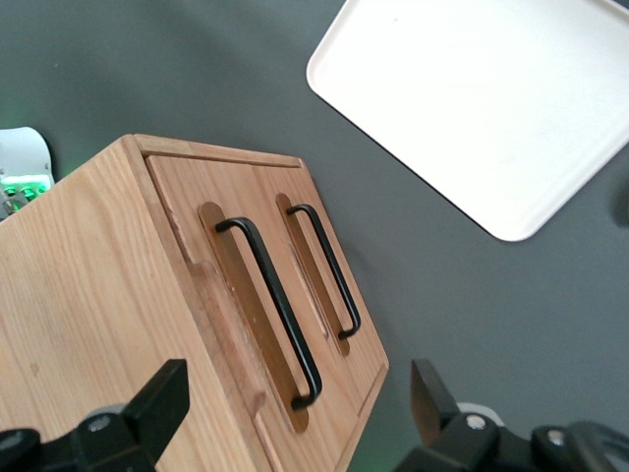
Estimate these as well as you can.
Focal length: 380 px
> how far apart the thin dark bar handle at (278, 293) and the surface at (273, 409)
approximately 91 mm
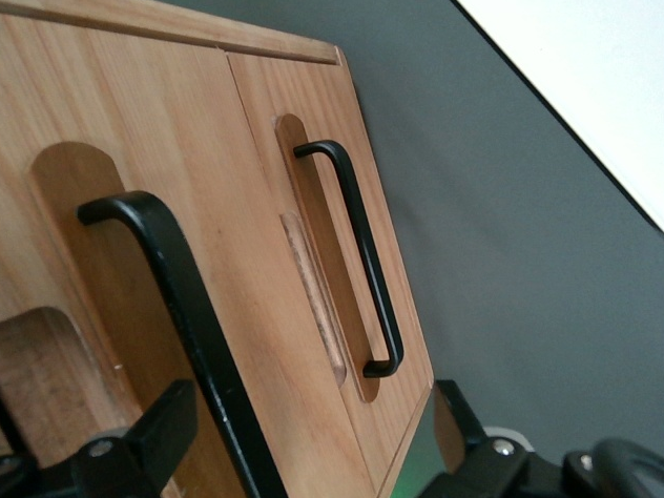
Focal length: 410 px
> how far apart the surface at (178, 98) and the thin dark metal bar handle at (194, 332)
approximately 112 mm
